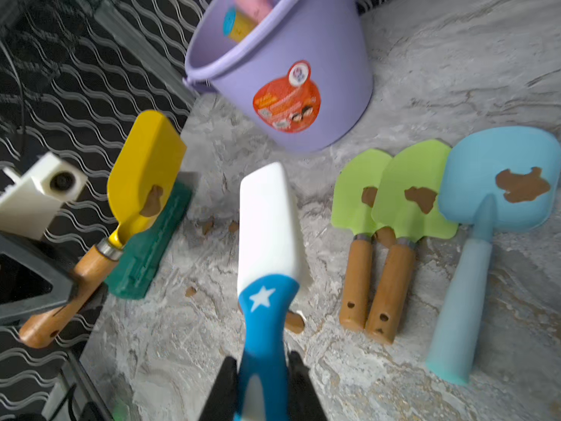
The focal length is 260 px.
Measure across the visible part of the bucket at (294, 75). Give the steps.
Actual span ~ 23.1 cm
Edges: (187, 76), (372, 76)
Apparent span = 372 - 187 = 185 px
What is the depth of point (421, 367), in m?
0.207
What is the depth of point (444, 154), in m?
0.257
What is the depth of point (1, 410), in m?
0.531
